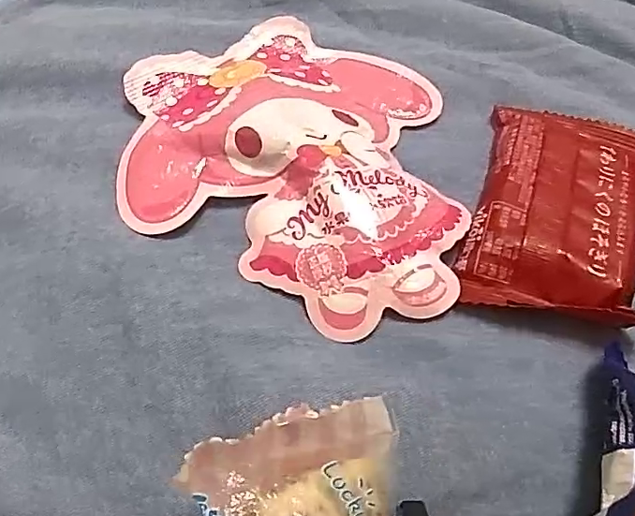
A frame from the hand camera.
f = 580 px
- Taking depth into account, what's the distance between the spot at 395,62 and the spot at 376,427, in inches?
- 5.2 in
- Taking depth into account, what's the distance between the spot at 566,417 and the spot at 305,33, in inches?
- 5.9 in
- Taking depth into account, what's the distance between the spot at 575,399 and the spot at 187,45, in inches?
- 6.4 in
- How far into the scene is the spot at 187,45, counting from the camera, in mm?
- 185 mm
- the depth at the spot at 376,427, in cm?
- 10.3 cm
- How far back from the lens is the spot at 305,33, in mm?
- 194 mm
